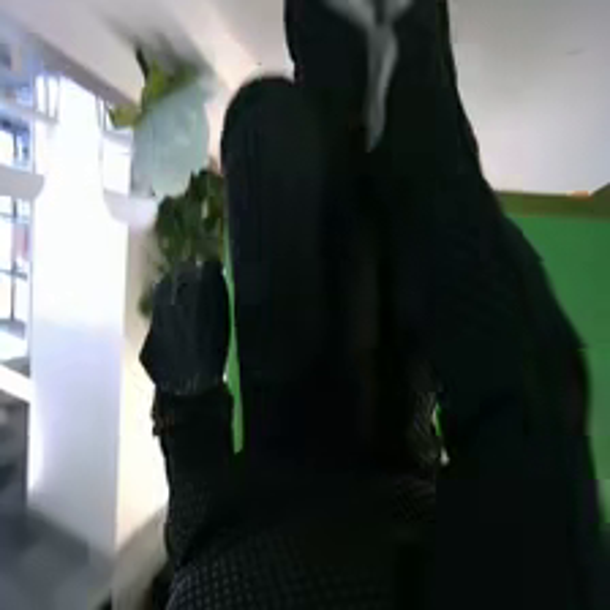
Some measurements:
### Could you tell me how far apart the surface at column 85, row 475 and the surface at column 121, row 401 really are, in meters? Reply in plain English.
About 0.53 m apart.

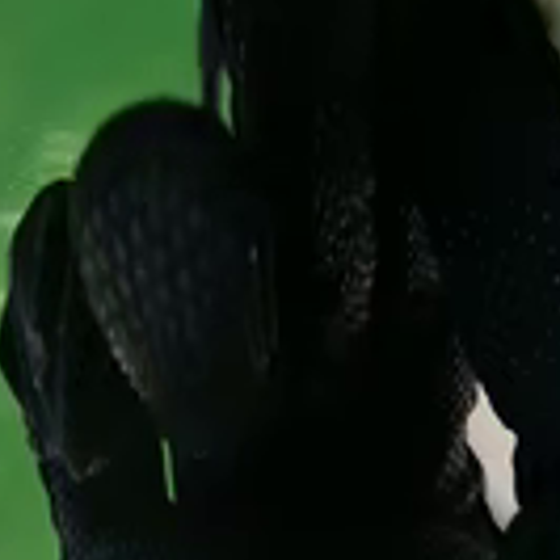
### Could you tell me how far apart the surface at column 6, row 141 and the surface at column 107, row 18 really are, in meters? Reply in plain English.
About 0.29 m apart.

